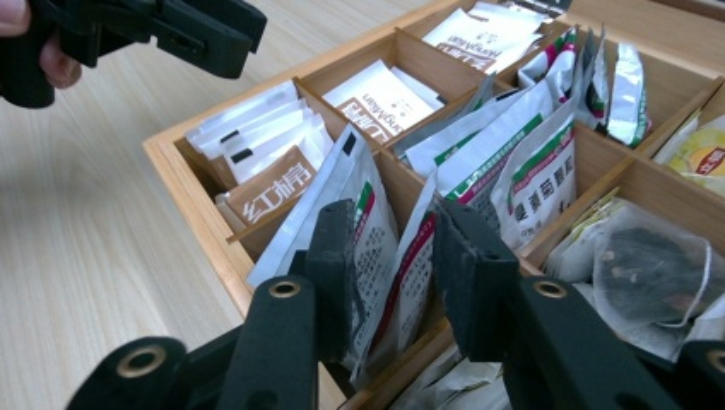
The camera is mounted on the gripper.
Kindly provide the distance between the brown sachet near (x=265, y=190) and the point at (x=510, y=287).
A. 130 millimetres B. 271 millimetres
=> A
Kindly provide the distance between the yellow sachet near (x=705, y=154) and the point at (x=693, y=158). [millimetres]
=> 4 millimetres
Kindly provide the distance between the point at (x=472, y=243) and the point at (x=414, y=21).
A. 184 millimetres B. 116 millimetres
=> A
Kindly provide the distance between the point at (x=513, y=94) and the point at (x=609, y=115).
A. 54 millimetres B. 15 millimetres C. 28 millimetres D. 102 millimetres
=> A
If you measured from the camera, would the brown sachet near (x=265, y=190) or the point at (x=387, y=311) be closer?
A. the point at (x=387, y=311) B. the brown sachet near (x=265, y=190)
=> A
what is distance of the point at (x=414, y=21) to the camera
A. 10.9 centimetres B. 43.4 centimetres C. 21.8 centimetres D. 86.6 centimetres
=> C
